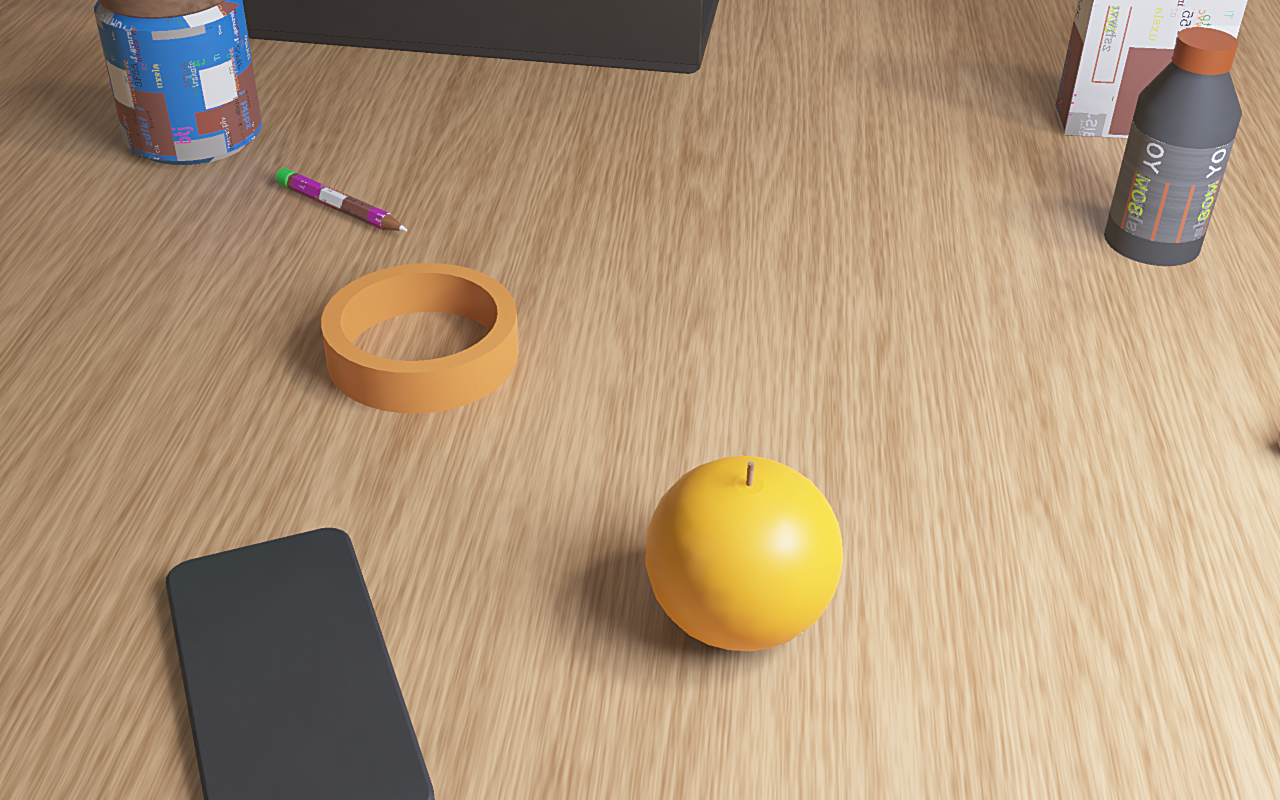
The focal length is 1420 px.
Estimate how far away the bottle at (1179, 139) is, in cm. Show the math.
Real size ≈ 12.8 cm
Edge pixels: (1144, 263), (1212, 28)
Size in pixels = √((1212 − 1144)² + (263 − 28)²) = 245 px
Depth = focal length × real size ÷ size in pixels = 1420 × 12.8 ÷ 245 = 74.2 cm
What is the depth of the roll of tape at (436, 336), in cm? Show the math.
Real size ≈ 9.1 cm
Edge pixels: (324, 345), (517, 330)
Size in pixels = √((517 − 324)² + (345 − 330)²) = 194 px
Depth = focal length × real size ÷ size in pixels = 1420 × 9.1 ÷ 194 = 66.6 cm
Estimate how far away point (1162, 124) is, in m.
0.74
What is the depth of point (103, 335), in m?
0.71
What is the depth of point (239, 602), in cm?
56.0
